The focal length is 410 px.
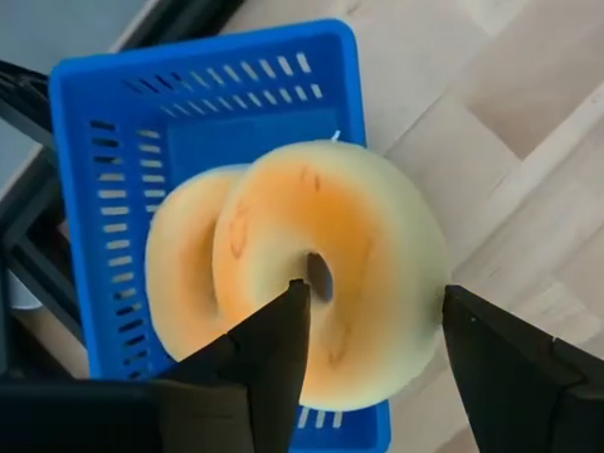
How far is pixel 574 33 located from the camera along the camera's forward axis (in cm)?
16.8

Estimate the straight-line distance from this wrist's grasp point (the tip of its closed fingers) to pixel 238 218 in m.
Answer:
0.06

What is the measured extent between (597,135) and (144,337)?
0.727ft

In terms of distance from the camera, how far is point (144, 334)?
0.19 m

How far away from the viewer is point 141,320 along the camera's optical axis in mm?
187

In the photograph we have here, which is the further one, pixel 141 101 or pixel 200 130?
pixel 200 130

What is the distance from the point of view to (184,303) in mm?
170

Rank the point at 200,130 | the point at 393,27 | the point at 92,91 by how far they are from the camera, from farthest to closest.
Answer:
1. the point at 200,130
2. the point at 393,27
3. the point at 92,91

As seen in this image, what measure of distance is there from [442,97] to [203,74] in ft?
0.34

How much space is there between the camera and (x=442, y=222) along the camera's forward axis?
7.35 inches

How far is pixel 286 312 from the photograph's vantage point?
0.278ft

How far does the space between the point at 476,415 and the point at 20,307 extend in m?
0.22

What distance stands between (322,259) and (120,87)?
0.350 feet

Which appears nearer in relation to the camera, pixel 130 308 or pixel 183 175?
pixel 130 308

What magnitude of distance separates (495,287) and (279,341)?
14.6cm

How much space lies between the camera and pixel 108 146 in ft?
0.58

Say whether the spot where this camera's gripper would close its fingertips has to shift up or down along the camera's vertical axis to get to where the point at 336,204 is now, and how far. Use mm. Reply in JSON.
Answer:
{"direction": "up", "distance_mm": 27}

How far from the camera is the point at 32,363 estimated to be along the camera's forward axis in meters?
0.23

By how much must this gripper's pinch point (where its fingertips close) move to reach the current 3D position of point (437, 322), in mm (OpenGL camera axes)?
(19, -7, -4)

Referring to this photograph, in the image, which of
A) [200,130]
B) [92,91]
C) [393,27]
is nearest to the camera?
[92,91]

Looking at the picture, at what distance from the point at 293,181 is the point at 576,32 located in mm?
148

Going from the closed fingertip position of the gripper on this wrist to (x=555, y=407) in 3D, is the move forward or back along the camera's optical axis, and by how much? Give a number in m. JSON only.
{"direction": "back", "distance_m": 0.052}

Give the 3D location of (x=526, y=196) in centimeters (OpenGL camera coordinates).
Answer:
(10.3, 1.4, -17.8)

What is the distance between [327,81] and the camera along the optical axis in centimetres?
16.5

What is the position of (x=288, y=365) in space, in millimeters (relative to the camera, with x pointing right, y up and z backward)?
(-2, -27, -79)

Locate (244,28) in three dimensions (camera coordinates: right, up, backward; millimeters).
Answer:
(-27, 96, -200)
